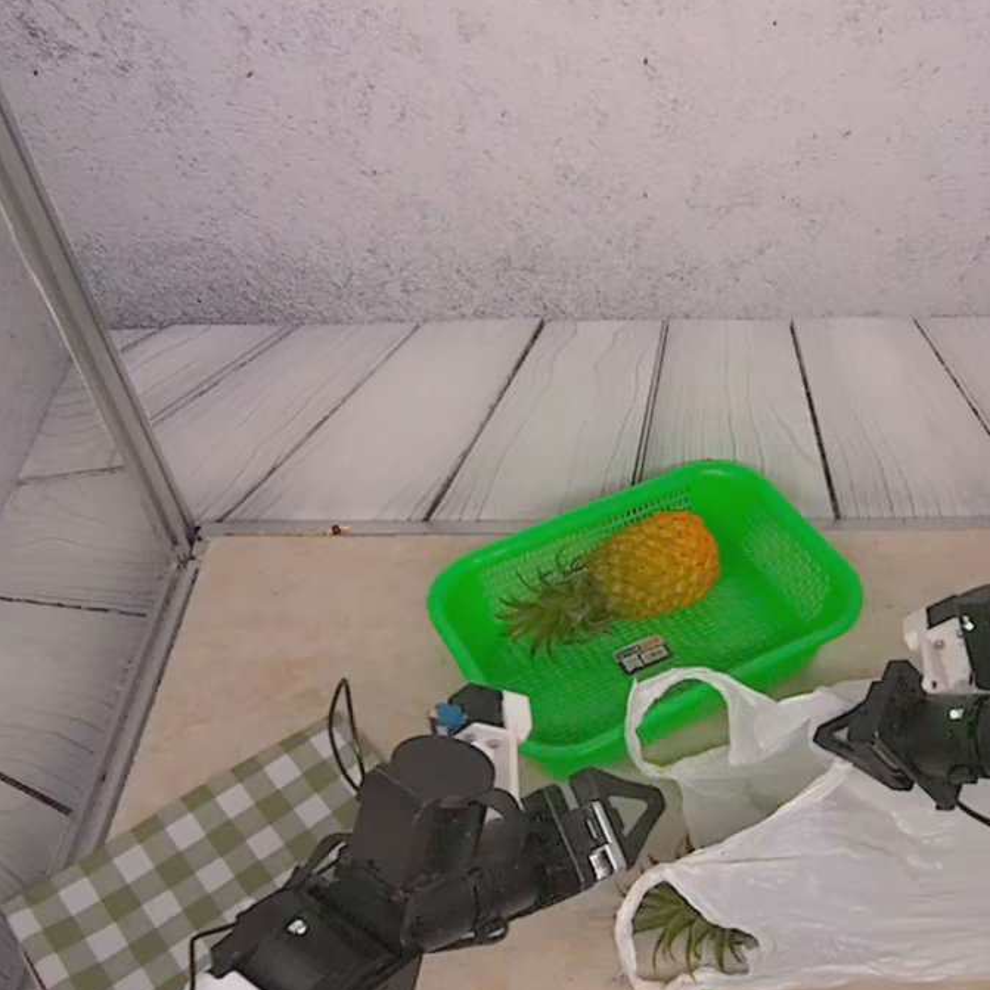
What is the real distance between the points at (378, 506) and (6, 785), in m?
0.480
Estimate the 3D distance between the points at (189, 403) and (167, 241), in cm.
19.2
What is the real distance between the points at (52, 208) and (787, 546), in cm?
73.6
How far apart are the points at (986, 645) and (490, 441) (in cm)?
65.9
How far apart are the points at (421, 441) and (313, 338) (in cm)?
15.4
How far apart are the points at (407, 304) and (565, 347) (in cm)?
15.7
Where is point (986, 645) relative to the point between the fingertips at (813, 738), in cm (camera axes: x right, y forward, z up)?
8.1, -16.4, 7.6
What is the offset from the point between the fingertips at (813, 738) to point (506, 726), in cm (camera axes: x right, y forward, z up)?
-21.6, -12.9, 2.3
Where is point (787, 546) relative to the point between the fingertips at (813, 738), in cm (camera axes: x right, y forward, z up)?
1.4, 27.1, 16.0
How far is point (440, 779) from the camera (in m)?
0.584
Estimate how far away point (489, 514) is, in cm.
126.4
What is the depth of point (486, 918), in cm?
64.3
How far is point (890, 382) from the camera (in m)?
1.138
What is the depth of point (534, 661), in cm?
111.2
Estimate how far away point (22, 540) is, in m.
0.978
